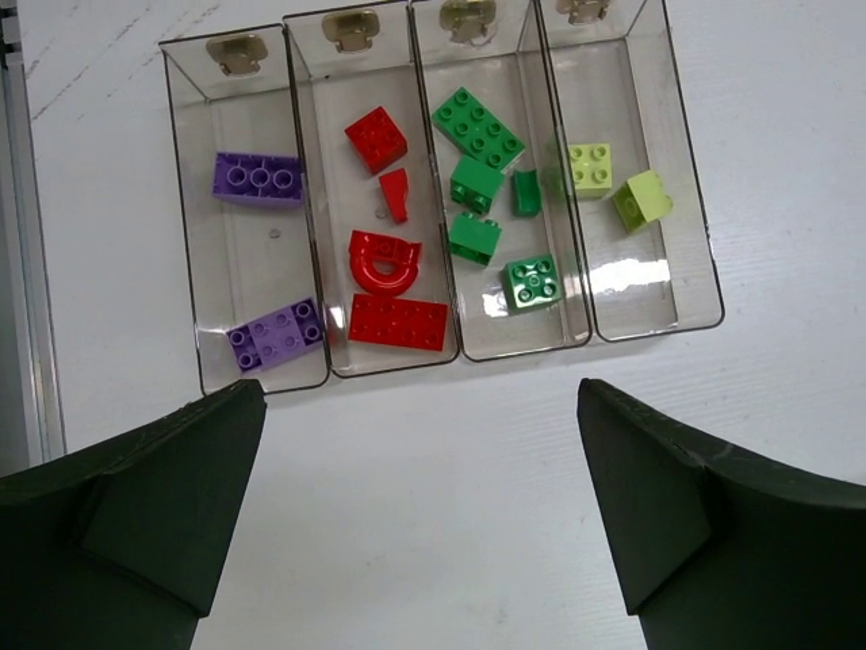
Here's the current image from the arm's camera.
If the small green brick at pixel x=462, y=118 were turned to face toward the purple brick at pixel x=248, y=179, which way would it face in the image, right or left? Answer in JSON. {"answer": "left"}
Which direction, as seen by the camera, would carry the purple brick at pixel x=248, y=179 toward the small green brick at pixel x=462, y=118 rather than away from it: right or left? Answer in JSON. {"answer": "right"}
